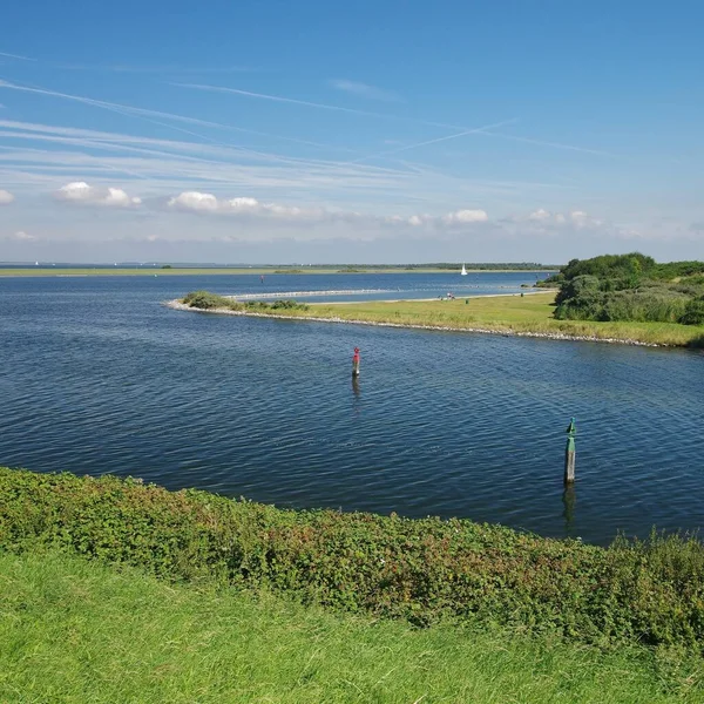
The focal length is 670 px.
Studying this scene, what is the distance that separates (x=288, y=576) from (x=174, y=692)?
17.9 feet

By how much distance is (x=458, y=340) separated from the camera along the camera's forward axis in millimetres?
72938

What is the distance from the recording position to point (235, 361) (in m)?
57.1

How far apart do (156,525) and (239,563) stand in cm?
244

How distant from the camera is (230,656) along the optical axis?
991 centimetres

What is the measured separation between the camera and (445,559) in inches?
558

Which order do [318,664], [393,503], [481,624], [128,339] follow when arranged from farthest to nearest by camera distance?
[128,339]
[393,503]
[481,624]
[318,664]

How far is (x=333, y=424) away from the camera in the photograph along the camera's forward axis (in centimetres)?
3616

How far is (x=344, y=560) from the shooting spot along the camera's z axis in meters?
14.2

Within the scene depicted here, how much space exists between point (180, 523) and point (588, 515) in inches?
603

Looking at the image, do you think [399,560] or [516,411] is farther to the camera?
[516,411]

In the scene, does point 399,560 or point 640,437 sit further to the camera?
point 640,437

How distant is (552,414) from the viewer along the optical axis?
39.5 m

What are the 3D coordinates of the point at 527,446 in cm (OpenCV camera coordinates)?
(848, 457, 3259)

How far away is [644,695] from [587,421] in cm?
2896

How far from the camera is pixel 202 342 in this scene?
7106cm

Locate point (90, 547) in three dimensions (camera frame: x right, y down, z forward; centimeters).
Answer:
(-595, 445, 1536)

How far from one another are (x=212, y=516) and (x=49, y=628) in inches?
238

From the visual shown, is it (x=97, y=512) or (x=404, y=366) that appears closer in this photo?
(x=97, y=512)

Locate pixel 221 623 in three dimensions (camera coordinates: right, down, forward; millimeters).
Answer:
(-2194, 4555, 11305)

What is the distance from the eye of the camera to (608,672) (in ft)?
36.1

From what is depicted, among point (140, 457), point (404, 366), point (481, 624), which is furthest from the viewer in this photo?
point (404, 366)

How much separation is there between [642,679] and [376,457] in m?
19.6
